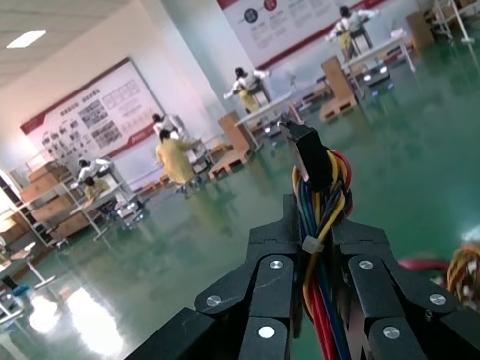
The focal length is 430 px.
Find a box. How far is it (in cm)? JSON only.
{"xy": [58, 206], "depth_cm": 792.1}
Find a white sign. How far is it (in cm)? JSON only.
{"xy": [281, 7], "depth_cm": 741.0}
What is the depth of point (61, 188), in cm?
780.2
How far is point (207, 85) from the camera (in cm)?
775.1
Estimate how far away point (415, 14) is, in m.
7.360
